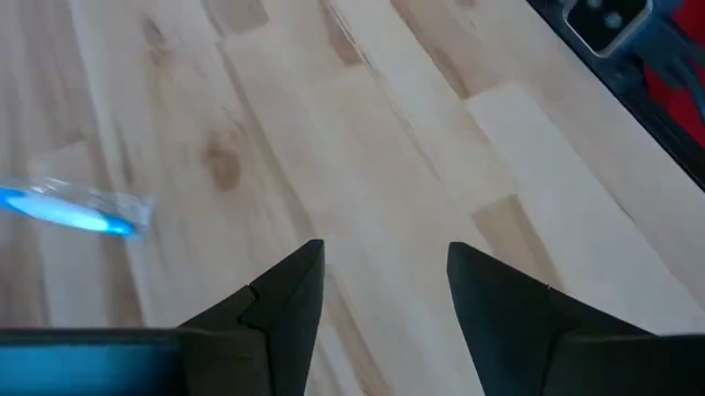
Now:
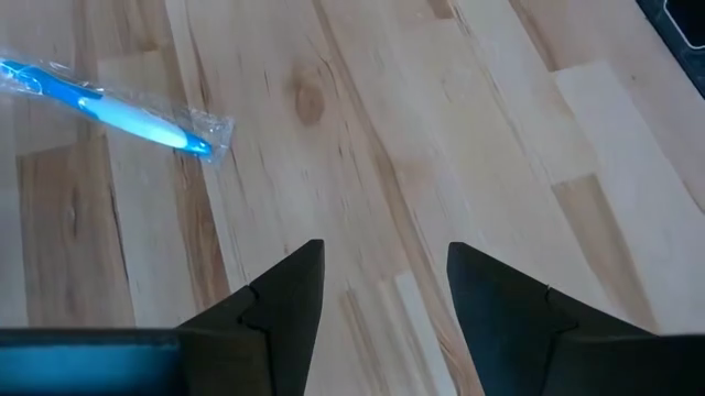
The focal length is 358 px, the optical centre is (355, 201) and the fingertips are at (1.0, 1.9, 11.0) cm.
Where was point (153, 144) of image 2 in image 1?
[80, 230]
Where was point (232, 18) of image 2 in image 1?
[153, 99]
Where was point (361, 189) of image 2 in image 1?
[280, 247]
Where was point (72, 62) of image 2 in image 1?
[6, 165]
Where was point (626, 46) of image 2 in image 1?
[537, 63]
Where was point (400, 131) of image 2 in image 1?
[315, 184]
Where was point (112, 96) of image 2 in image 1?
[41, 192]
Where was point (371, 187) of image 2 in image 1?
[289, 244]
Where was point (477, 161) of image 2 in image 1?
[393, 201]
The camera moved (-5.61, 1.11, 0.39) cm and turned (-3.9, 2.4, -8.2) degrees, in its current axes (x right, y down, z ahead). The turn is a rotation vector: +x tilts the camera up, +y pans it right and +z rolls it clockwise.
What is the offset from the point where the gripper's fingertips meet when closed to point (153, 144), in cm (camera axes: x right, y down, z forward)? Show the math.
In image 1: (80, 230)
Lens distortion: small
Without the rotation = (80, 230) rotated by (3.9, -2.4, 8.2) degrees = (56, 164)
Disparity in x = 56 - 153 = -97 px
Pixels from centre = 56 - 355 = -299 px
Depth = (focal length * move right - pixels from centre * move ahead) / disparity = (358 * (-5.61) - (-299) * 0.39) / (-97) = (-2008.38 - (-116.61)) / (-97) = -1891.77 / (-97) = 19.5 cm
Right of the camera = (x - centre x) * depth / focal length = (153 - 355) * 19.5 / 358 = -11.0 cm
Down from the camera = (y - centre y) * depth / focal length = (144 - 201) * 19.5 / 358 = -3.1 cm
From the fingertips = (right, down, depth) - fingertips = (-11.0, -3.1, 19.5) - (1.0, 1.9, 11.0) = (-12.0, -5.0, 8.5) cm
Between the fingers? no
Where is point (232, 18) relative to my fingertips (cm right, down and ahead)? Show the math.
In image 1: (153, 99)
Lens distortion: small
Without the rotation = (153, 99) rotated by (3.9, -2.4, 8.2) degrees = (147, 39)
Disparity in x = 147 - 232 = -85 px
Pixels from centre = 147 - 355 = -208 px
Depth = (focal length * move right - pixels from centre * move ahead) / disparity = (358 * (-5.61) - (-208) * 0.39) / (-85) = (-2008.38 - (-81.12)) / (-85) = -1927.26 / (-85) = 22.7 cm
Right of the camera ≈ -7.8 cm
Down from the camera ≈ -11.8 cm
From the fingertips = (right, down, depth) - fingertips = (-7.8, -11.8, 22.7) - (1.0, 1.9, 11.0) = (-8.8, -13.7, 11.7) cm
Between the fingers? no
